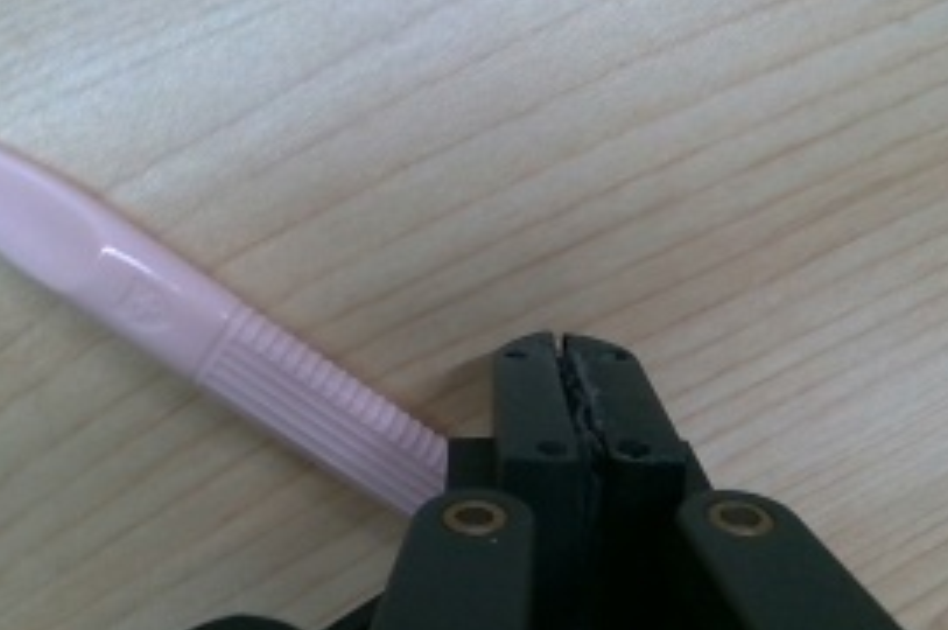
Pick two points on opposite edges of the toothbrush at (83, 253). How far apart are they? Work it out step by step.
Real span ≈ 1.2 cm
Edge pixels: (59, 291), (111, 211)
Span in the image = √((111 − 59)² + (291 − 211)²) = 95 px
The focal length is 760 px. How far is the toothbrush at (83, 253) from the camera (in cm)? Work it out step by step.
Distance from the camera = focal length × real span ÷ span in the image = 760 × 1.2 ÷ 95 = 9.6 cm
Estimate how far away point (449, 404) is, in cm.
10.8
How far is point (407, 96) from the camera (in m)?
0.099
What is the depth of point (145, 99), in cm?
9.3
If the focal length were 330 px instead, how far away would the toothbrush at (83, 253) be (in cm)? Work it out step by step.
Distance from the camera = focal length × real span ÷ span in the image = 330 × 1.2 ÷ 95 = 4.2 cm
